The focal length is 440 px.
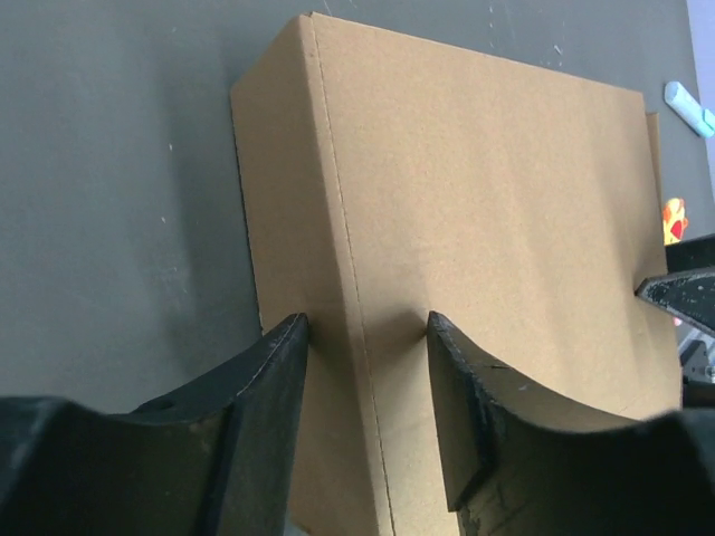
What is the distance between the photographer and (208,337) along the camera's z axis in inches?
6.67

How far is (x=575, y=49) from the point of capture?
353mm

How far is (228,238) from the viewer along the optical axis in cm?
17.6

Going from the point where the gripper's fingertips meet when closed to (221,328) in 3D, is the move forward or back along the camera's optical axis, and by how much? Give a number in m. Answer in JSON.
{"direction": "forward", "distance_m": 0.023}

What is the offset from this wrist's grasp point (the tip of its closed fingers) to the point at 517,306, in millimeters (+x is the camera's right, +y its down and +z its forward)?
(65, -3, 36)

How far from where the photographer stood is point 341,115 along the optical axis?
5.29 inches

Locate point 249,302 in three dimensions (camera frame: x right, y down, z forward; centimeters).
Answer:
(-4.7, 1.4, 18.0)

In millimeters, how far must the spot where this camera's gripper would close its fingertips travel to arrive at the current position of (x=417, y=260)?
28

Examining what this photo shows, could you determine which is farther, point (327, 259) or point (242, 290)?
point (242, 290)

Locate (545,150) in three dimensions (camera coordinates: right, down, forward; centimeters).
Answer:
(8.5, -5.5, 20.2)

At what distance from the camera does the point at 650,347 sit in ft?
0.862

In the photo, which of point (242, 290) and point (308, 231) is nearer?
point (308, 231)

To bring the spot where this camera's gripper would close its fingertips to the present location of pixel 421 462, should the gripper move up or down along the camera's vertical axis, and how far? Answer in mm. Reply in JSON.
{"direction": "down", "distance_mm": 46}

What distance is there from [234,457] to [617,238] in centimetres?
24.3

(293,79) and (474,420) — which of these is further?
(293,79)

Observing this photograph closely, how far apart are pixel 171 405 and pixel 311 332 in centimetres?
7.6

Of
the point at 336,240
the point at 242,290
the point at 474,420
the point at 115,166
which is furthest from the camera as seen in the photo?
the point at 242,290

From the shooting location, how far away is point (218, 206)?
173mm

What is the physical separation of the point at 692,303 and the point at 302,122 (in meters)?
0.235

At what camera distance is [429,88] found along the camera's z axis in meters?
0.159

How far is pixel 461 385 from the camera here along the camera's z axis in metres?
0.093

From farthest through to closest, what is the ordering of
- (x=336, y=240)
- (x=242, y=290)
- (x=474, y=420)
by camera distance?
(x=242, y=290)
(x=336, y=240)
(x=474, y=420)

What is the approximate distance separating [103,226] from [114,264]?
1.3cm

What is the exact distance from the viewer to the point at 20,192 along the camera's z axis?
136 mm

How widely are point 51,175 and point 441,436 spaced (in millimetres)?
146

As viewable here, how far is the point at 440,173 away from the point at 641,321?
0.181m

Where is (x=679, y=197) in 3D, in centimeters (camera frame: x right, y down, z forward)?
(35.4, -8.0, 48.2)
